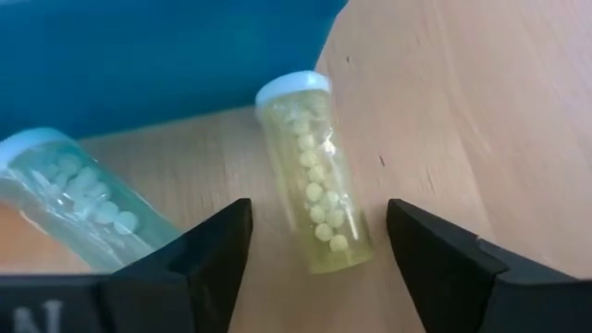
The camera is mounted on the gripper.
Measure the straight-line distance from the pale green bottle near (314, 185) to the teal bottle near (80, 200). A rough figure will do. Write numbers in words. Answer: Seven centimetres
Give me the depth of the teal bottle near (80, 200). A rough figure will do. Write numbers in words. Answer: Nine centimetres
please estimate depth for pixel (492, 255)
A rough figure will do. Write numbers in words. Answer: Seven centimetres
